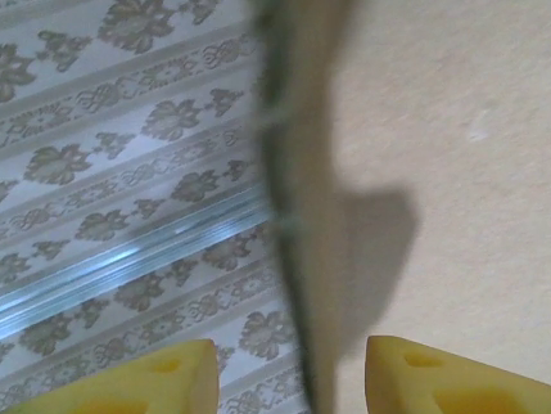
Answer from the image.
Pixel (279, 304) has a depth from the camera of 70.8 cm.
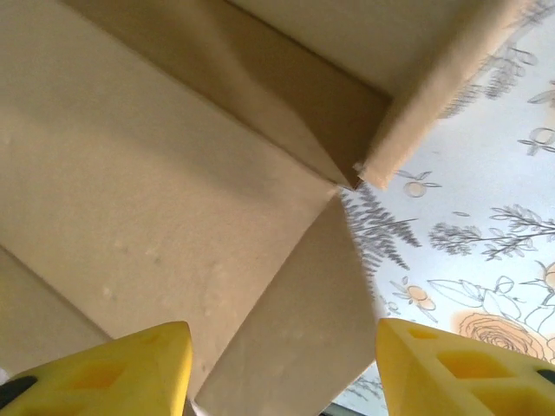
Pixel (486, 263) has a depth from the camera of 14.7 cm.
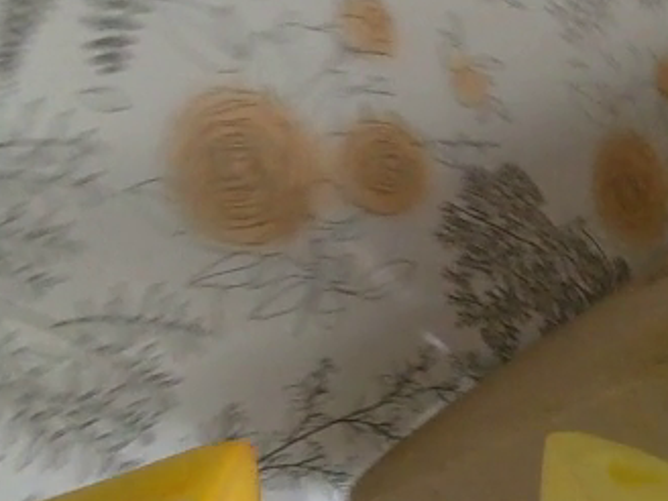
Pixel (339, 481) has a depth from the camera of 20.0 cm.
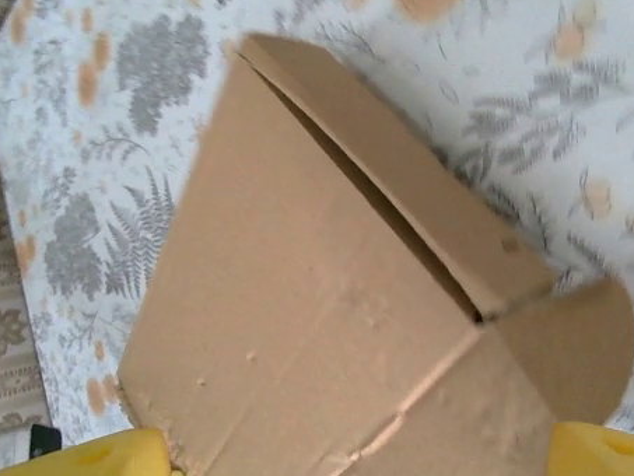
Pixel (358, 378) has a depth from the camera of 21.2 cm.
